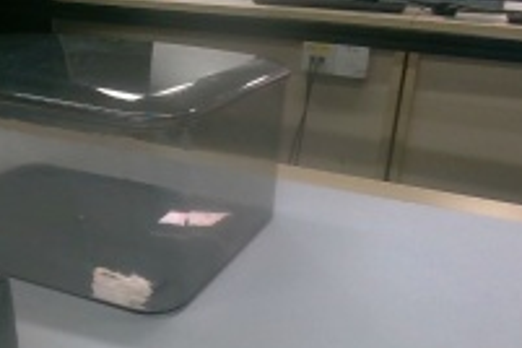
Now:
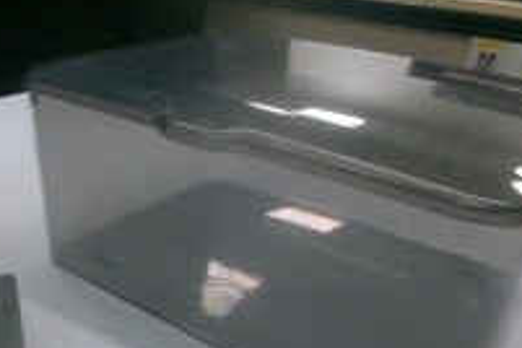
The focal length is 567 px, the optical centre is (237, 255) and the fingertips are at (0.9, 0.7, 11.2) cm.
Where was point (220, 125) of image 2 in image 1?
out of view
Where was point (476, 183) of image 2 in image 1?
[149, 105]
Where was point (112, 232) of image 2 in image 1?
out of view
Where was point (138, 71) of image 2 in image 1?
out of view
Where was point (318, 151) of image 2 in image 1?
[33, 98]
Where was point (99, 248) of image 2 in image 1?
out of view
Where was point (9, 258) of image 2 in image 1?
out of view
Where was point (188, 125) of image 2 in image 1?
out of view
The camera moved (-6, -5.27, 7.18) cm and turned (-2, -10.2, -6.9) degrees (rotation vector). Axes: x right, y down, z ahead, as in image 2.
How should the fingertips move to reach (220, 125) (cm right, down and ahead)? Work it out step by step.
Same point in image 1: out of view, so can't triangulate
Depth by eye ≈ 20.4 cm
Right of the camera = (x − centre x) × depth / focal length = (220 − 237) × 20.4 / 567 = -0.6 cm
Down from the camera = (y − centre y) × depth / focal length = (125 − 255) × 20.4 / 567 = -4.7 cm
Offset = (right, down, depth) − fingertips = (-0.6, -4.7, 20.4) − (0.9, 0.7, 11.2) = (-1.5, -5.4, 9.2) cm
If I closed now, would that point be between the fingertips? no
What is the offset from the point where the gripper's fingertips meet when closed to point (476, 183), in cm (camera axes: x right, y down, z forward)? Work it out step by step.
Same point in image 1: (149, 105)
Lens distortion: small
With the camera's turn undone = (149, 105) rotated by (2, 10.2, 6.9) degrees = (270, 82)
Parallax in x = 270 − 476 = -206 px
Pixels from centre = 270 − 237 = 33 px
Depth = (focal length × move right − pixels from centre × move ahead) / parallax = (567 × (-6) − 33 × 7.18) / (-206) = (-3402 − 236.94) / (-206) = -3638.94 / (-206) = 17.7 cm
Right of the camera = (x − centre x) × depth / focal length = (476 − 237) × 17.7 / 567 = 7.5 cm
Down from the camera = (y − centre y) × depth / focal length = (183 − 255) × 17.7 / 567 = -2.2 cm
Offset = (right, down, depth) − fingertips = (7.5, -2.2, 17.7) − (0.9, 0.7, 11.2) = (6.6, -2.9, 6.5) cm
If I closed now, would that point be between the fingertips? no
